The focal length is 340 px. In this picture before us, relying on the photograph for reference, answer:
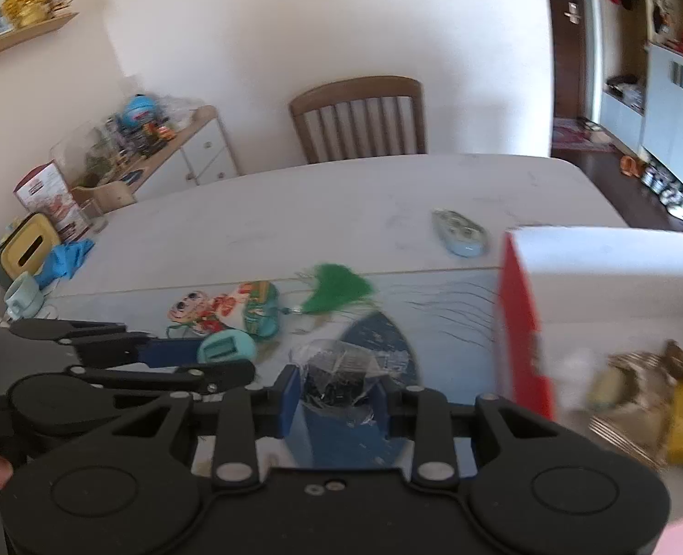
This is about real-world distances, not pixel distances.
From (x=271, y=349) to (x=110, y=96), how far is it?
134.2 centimetres

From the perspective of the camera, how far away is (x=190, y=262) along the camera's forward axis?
48.6cm

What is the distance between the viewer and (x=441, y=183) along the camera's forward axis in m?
0.49

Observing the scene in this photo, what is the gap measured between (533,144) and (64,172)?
1.66 m

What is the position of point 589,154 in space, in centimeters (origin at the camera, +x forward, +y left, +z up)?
(192.2, -182.7, 93.3)

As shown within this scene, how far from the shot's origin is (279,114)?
119.2cm

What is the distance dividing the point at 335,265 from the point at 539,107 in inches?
45.87

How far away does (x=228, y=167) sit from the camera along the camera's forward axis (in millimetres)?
1277

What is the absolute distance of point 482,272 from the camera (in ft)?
1.15

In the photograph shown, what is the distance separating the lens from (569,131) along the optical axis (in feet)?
7.12

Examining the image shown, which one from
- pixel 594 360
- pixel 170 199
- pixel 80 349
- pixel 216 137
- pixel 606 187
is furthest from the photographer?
pixel 606 187

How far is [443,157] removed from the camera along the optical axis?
54.8cm

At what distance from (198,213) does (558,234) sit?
1.896 ft

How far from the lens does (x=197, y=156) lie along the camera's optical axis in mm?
1066

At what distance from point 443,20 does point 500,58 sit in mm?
238

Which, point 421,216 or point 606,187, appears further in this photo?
point 606,187

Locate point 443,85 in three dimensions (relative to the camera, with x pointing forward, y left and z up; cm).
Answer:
(104.5, -36.5, 68.9)

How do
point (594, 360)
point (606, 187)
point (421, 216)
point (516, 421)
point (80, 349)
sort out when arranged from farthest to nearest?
point (606, 187), point (421, 216), point (594, 360), point (80, 349), point (516, 421)

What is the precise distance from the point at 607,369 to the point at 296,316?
1.004 ft

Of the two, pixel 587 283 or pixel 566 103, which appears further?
pixel 566 103

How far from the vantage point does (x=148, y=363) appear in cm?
18.2

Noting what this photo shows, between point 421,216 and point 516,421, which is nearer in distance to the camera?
point 516,421

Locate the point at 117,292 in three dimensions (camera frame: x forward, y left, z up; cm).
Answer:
(48.4, 37.3, -2.1)
